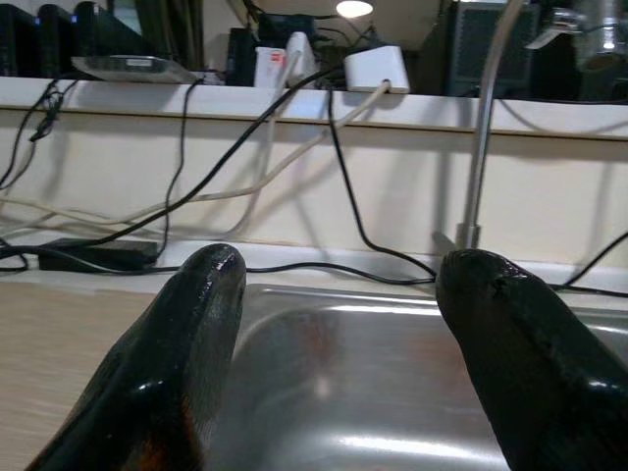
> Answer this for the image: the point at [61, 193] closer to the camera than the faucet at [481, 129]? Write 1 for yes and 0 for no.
0
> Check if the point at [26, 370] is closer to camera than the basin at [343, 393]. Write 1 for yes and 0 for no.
1
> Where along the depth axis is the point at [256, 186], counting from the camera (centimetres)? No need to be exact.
46 cm
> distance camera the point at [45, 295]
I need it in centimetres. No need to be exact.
40 cm
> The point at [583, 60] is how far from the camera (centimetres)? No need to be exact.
26 cm
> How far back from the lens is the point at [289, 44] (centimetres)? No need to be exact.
49 cm
